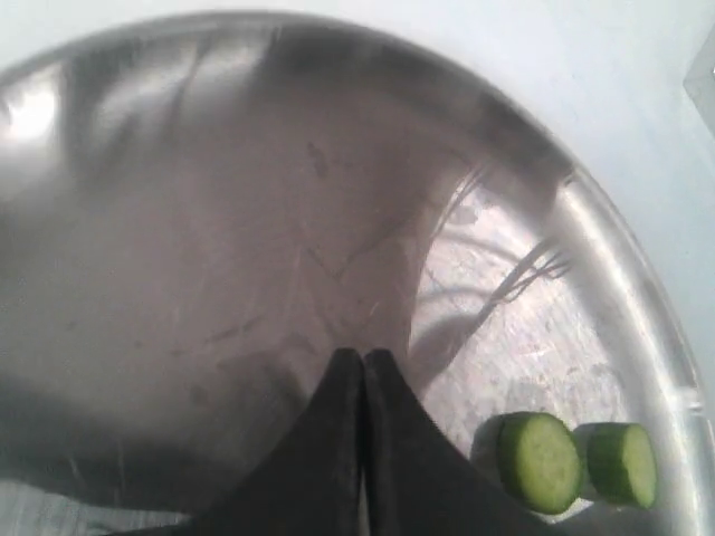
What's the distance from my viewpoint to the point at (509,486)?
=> 0.158m
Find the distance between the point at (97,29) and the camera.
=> 0.146m
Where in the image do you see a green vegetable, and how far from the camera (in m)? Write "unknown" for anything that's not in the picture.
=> (539,460), 0.158m
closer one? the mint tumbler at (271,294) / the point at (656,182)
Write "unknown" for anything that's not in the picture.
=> unknown
